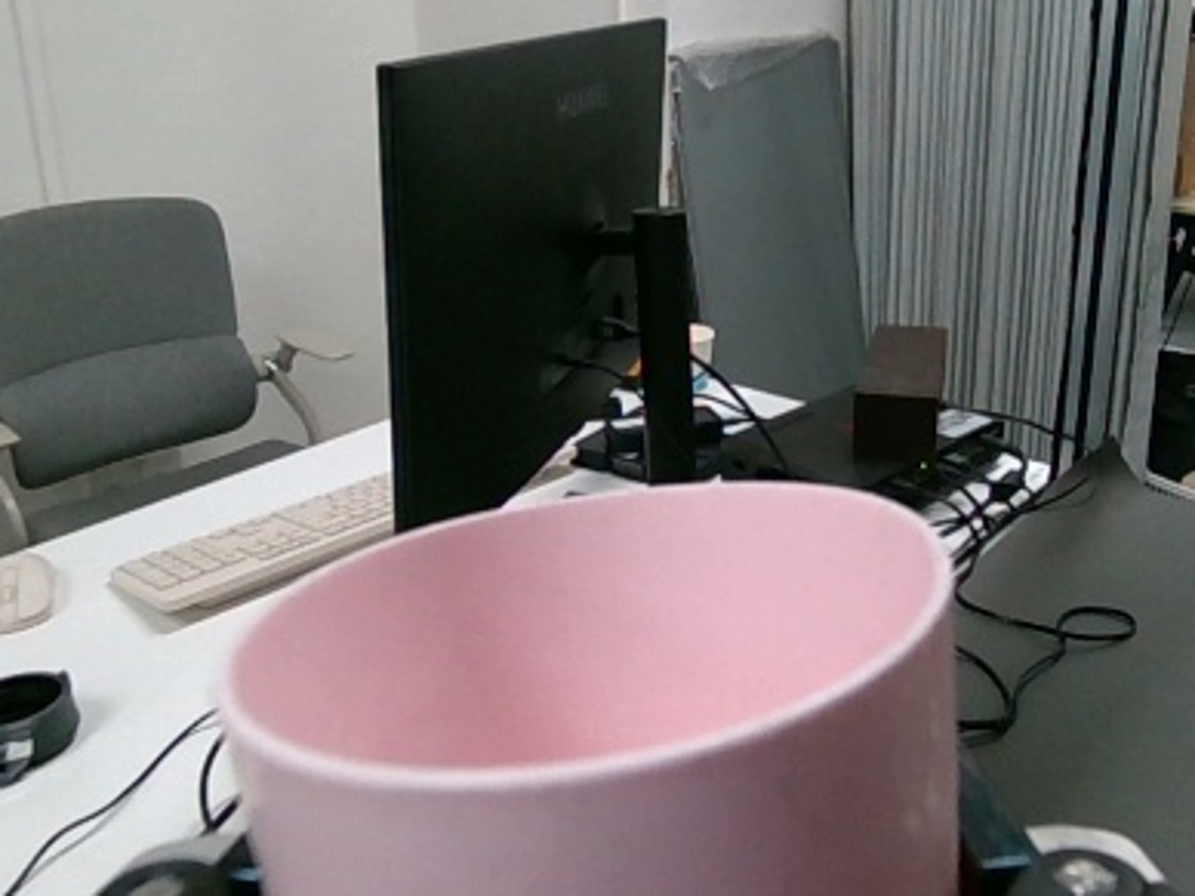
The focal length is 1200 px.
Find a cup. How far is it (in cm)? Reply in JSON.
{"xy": [595, 768], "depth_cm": 9.1}
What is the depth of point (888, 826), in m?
0.103
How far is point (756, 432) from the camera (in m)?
1.197
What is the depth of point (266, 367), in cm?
216.3
